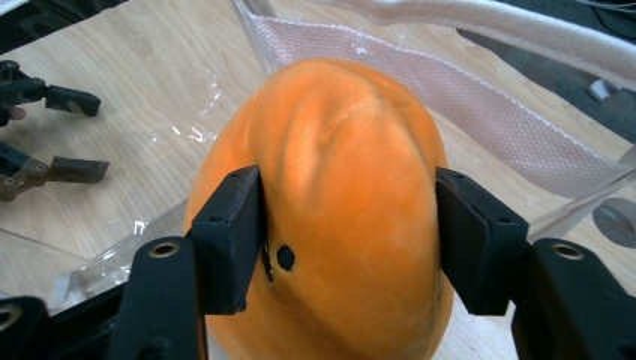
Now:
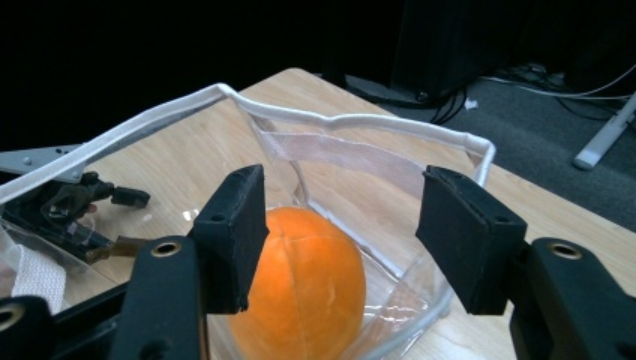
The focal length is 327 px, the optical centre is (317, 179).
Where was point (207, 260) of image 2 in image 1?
on the gripper
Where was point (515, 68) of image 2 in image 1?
out of view
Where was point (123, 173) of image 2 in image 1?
[64, 64]
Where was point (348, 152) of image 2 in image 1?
[392, 64]
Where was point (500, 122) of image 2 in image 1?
hidden
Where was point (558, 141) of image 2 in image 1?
hidden
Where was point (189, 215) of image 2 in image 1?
[154, 131]
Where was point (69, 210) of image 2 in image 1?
out of view
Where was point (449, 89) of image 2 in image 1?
out of view
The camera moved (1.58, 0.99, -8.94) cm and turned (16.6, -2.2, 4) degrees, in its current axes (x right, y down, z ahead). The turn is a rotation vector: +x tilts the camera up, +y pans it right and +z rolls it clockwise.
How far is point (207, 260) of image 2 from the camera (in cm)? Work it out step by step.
Match in image 1: it moves with the camera, so can't triangulate
Depth ≈ 7.4 cm
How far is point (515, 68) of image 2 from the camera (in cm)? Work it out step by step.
Match in image 1: out of view, so can't triangulate
Depth ≈ 176.7 cm
